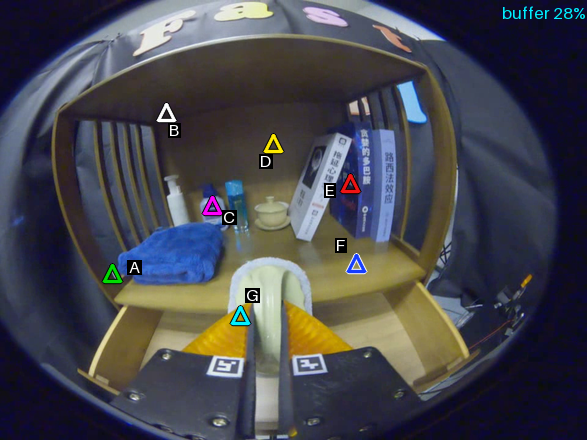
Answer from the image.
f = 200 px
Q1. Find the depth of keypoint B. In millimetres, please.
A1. Measured from the camera, keypoint B is 332mm away.

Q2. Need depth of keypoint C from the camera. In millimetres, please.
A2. The image puts keypoint C at a depth of 451mm.

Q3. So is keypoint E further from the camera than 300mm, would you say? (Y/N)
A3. Y

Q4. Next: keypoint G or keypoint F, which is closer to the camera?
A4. Measured from the camera, the closer of keypoint G and keypoint F is keypoint G.

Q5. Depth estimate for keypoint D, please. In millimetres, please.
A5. The camera is separated from keypoint D by 489mm.

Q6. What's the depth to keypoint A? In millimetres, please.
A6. From the look of it, keypoint A is 222mm from the camera.

